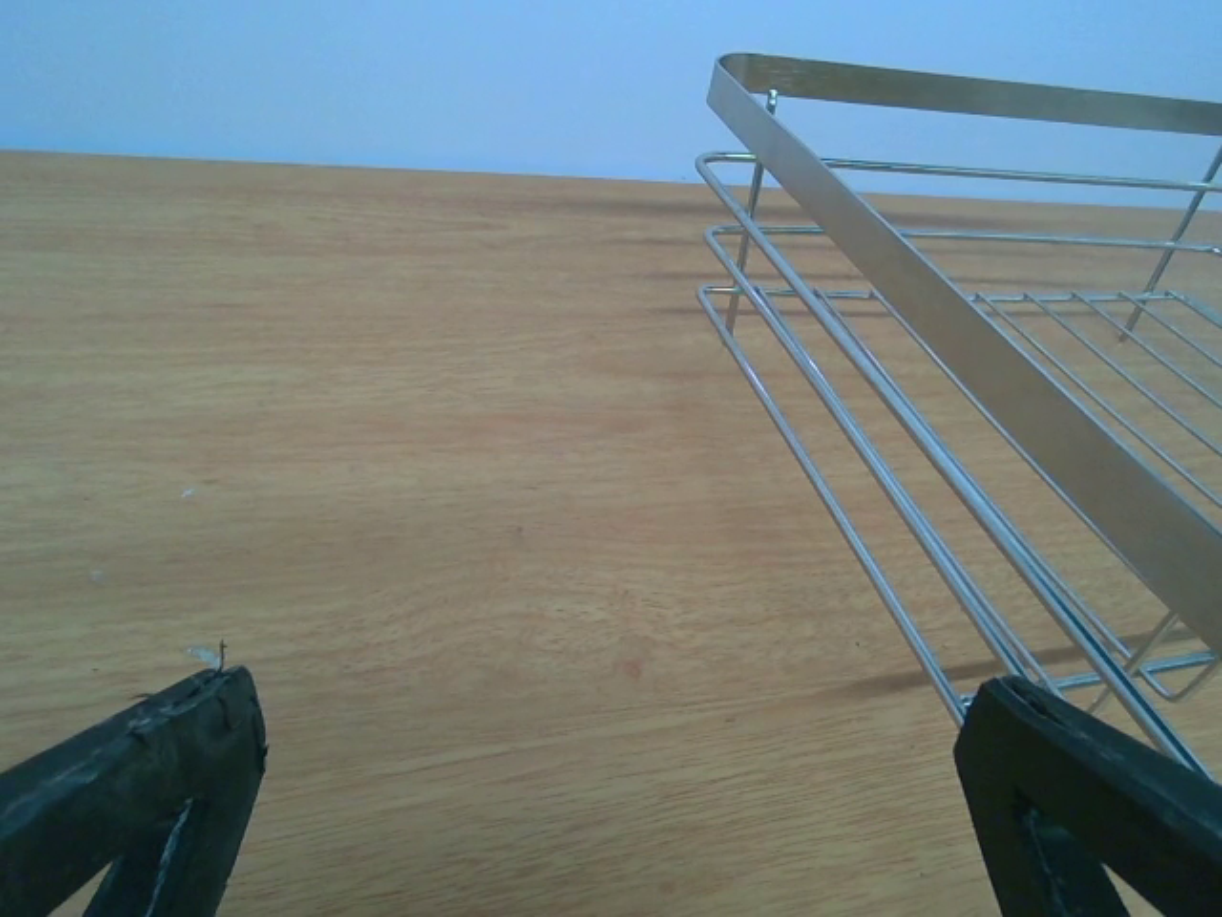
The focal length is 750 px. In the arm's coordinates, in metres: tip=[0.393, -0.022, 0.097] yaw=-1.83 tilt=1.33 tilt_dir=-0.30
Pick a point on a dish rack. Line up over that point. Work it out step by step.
Dish rack: pixel (1135, 486)
Going straight down, the gripper lands: below the image
Error right in the image ≈ 0.083 m
Error up in the image ≈ 0.039 m
Image right, in the arm's axes = (cos(yaw), sin(yaw)) = (cos(-1.83), sin(-1.83)) = (-0.256, -0.967)
Image up, in the arm's axes = (-sin(yaw), cos(yaw)) = (0.967, -0.256)
Move = error right · image right + error up · image up = 0.083 · (-0.256, -0.967) + 0.039 · (0.967, -0.256) = (0.016, -0.090) m
Target = tip + move = (0.393, -0.022) + (0.016, -0.090) = (0.409, -0.112) m
Length of the move = √(0.016² + (-0.090)²) = 0.091 m
Already lined up (within 0.02 m)? 0.091 ≥ 0.02, so no
